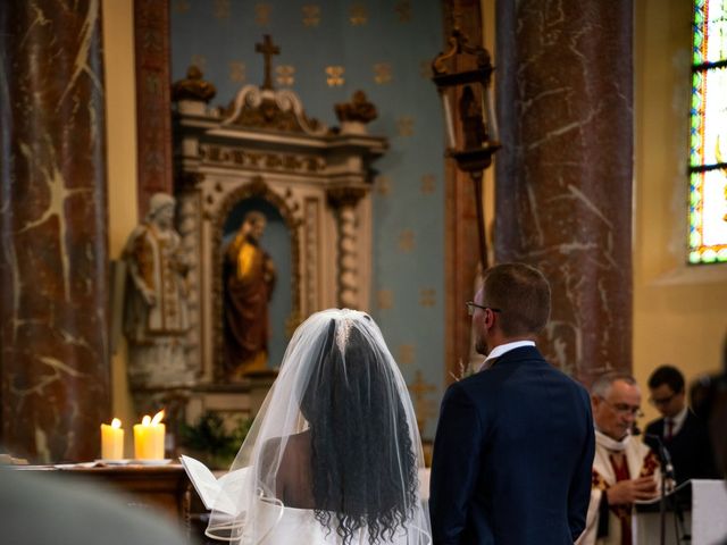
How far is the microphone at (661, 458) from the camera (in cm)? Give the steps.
Opposite edges: (649, 433), (674, 480)
Physical size parallel to the image plane ~ 21.3 cm
Size in pixels = sqrt((674 - 649)**2 + (480 - 433)**2) = 53 px
Focal length ~ 1860 px
Depth = focal length * physical size / size in pixels = 1860 * 21.3 / 53 = 747.5 cm
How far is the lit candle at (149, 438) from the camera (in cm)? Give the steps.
Opposite edges: (148, 415), (150, 460)
Physical size parallel to the image plane ~ 16.7 cm
Size in pixels = sqrt((150 - 148)**2 + (460 - 415)**2) = 45 px
Depth = focal length * physical size / size in pixels = 1860 * 16.7 / 45 = 690.3 cm
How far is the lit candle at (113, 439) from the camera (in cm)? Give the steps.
Opposite edges: (114, 417), (114, 461)
Physical size parallel to the image plane ~ 16.1 cm
Size in pixels = 461 - 417 = 44 px
Depth = focal length * physical size / size in pixels = 1860 * 16.1 / 44 = 680.6 cm
